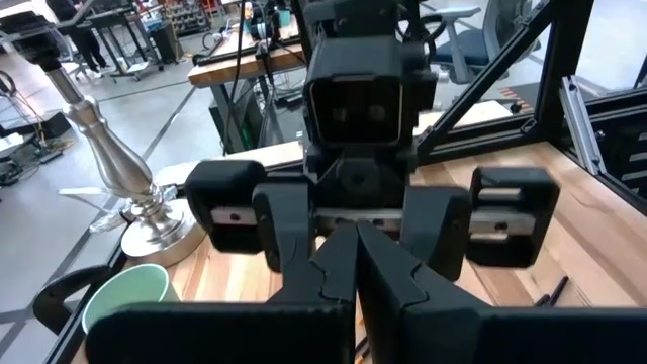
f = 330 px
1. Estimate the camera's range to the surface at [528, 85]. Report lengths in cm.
Roughly 232.4cm.
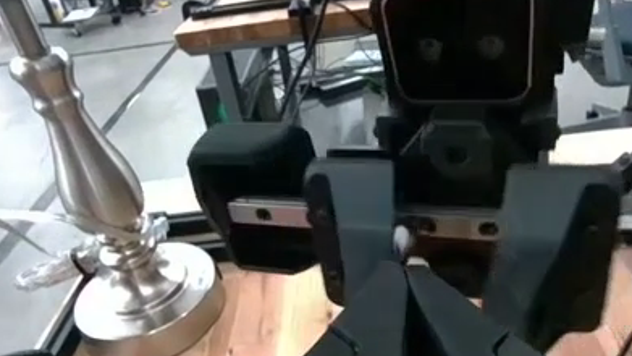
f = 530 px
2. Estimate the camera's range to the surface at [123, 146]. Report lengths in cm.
Roughly 297.8cm.
